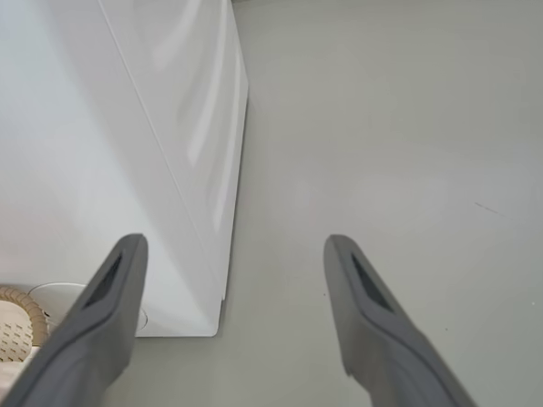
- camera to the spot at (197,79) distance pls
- 384 mm
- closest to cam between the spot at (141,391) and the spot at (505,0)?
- The spot at (141,391)
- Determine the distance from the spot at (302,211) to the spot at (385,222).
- 90 mm
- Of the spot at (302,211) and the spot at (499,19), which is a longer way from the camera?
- The spot at (499,19)
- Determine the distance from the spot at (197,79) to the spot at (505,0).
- 590 mm
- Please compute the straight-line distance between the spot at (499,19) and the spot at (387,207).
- 404 mm
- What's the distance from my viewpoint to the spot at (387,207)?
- 505 mm
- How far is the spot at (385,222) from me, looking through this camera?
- 492 mm
